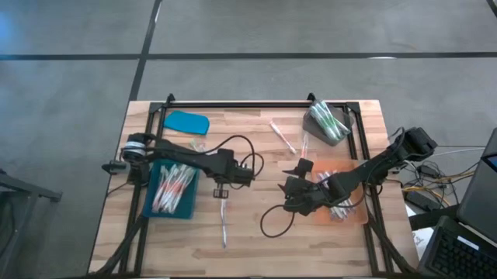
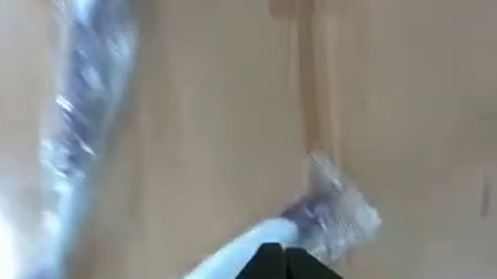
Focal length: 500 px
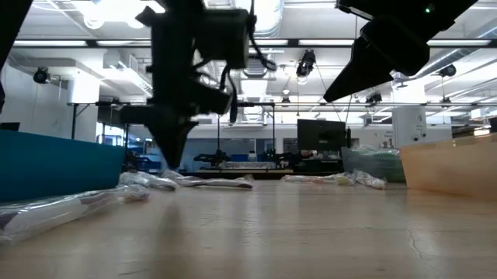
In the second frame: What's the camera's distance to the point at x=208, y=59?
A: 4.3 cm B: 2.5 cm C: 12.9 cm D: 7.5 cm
C: 12.9 cm

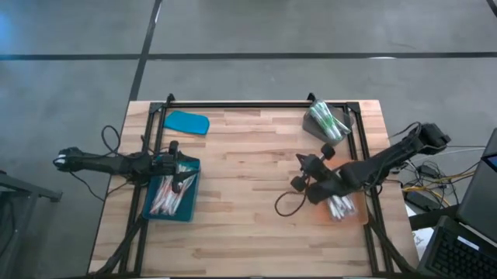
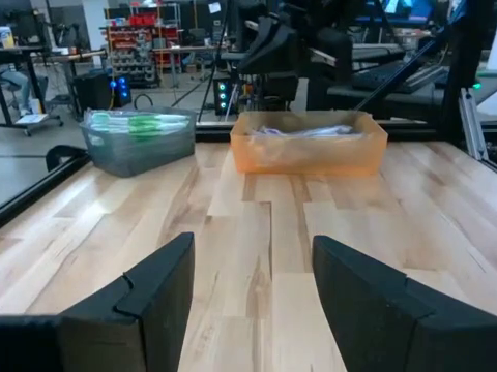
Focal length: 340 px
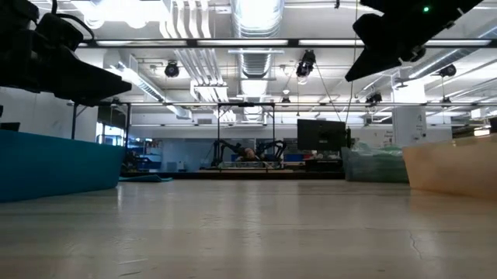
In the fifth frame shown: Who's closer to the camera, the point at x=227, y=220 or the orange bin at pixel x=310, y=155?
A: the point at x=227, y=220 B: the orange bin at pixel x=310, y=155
A: the point at x=227, y=220

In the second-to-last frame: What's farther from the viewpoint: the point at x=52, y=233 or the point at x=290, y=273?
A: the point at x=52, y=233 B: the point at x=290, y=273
A: the point at x=52, y=233

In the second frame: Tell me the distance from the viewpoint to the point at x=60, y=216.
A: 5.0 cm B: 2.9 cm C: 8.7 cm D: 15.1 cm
D: 15.1 cm

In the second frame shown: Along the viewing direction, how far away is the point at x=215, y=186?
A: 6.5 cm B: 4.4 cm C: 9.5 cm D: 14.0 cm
D: 14.0 cm

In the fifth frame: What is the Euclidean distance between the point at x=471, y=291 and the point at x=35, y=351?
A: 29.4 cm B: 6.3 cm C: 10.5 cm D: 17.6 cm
A: 29.4 cm

